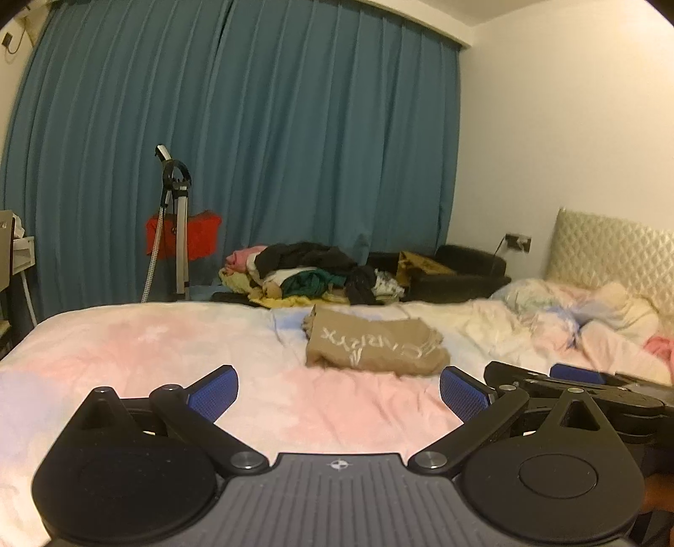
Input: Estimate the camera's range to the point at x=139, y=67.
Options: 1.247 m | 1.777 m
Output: 1.247 m
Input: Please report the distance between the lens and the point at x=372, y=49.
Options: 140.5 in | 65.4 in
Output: 65.4 in
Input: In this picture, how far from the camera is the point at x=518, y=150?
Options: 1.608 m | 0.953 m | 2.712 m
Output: 1.608 m
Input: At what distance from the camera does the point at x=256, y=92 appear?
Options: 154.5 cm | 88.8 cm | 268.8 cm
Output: 154.5 cm
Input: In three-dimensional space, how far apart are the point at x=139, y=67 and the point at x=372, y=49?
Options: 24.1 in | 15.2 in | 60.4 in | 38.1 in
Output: 60.4 in
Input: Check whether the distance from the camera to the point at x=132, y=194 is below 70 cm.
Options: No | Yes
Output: No
